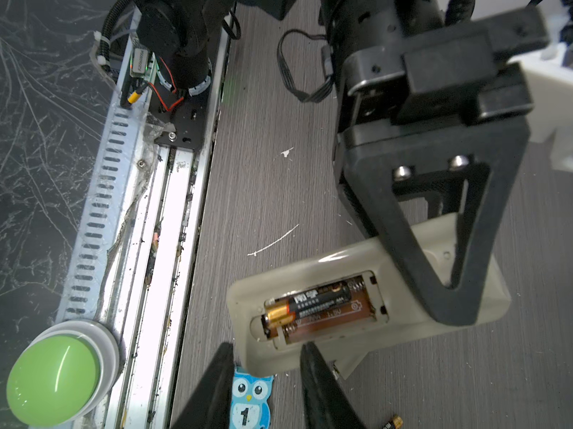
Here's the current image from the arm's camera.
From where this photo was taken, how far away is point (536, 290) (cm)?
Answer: Point (536, 290) sits about 41.4 cm away.
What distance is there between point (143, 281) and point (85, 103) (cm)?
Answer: About 21.9 cm, straight-line.
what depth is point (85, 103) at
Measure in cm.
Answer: Looks like 28.1 cm.
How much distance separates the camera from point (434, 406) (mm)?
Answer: Approximately 334 mm.
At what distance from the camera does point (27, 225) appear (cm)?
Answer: Its depth is about 24.3 cm.
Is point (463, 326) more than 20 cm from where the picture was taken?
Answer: no
